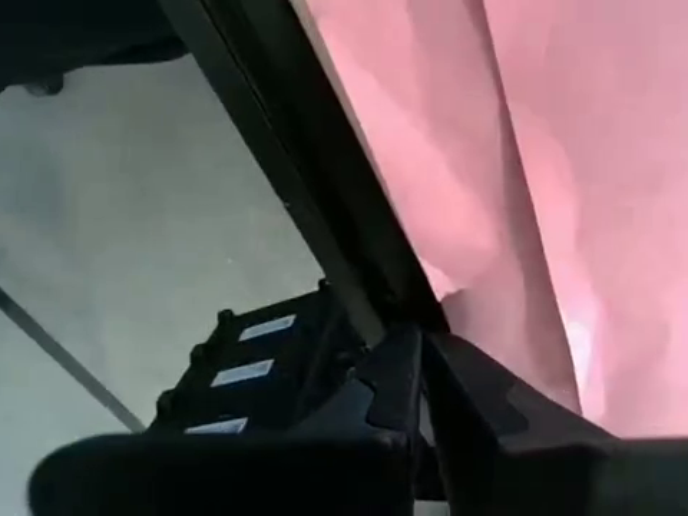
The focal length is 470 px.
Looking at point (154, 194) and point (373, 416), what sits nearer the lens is point (373, 416).
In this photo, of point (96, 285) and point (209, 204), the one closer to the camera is point (209, 204).
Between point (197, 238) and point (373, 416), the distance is 703mm.
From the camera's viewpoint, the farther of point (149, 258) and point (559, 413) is point (149, 258).
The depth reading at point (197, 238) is 726mm.
